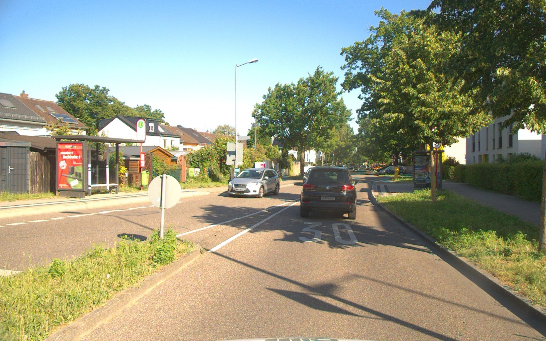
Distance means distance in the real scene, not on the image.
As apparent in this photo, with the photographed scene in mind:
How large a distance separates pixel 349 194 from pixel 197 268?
788 centimetres

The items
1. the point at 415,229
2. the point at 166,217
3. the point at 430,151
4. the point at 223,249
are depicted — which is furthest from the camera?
the point at 430,151

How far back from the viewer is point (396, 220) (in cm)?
1431

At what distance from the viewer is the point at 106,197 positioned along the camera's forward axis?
1801 cm

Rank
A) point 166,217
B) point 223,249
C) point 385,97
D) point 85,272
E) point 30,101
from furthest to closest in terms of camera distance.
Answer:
point 30,101, point 385,97, point 166,217, point 223,249, point 85,272

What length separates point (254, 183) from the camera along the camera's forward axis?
23.5 m

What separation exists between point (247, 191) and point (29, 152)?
9993mm

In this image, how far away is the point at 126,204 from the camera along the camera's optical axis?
1763 cm

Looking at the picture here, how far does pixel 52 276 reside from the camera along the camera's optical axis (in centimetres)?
544

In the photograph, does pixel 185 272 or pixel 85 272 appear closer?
pixel 85 272

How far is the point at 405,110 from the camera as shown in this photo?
17.7m

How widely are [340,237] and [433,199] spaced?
9.11 metres

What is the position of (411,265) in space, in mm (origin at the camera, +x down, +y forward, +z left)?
(1550, 7608, -2219)

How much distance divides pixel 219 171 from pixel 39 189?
20.5 metres

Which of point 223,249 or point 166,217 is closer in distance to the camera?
point 223,249

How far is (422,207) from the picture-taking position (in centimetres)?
1544

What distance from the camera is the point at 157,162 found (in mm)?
28211

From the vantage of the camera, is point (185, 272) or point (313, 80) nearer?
point (185, 272)

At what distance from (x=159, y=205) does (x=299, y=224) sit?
22.2 feet

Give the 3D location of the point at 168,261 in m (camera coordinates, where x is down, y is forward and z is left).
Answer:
(1.31, 6.67, 1.58)

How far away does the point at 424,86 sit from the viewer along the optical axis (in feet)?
55.0

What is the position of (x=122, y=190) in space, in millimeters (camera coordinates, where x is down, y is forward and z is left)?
(1074, 22698, 7653)

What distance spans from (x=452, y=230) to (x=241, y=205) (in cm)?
973
